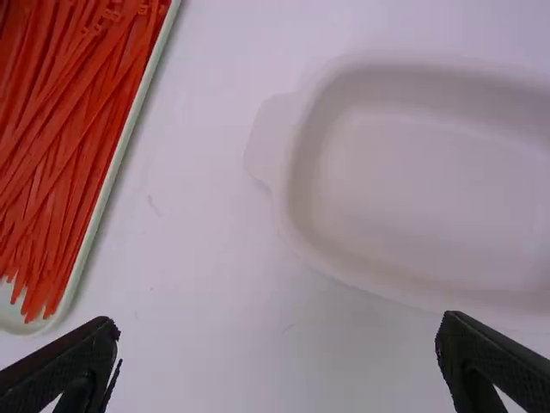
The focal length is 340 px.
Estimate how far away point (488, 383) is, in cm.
8.0
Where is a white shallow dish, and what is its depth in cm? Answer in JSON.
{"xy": [404, 168], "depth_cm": 23.3}
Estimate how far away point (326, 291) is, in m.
0.228
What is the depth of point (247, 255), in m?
0.241
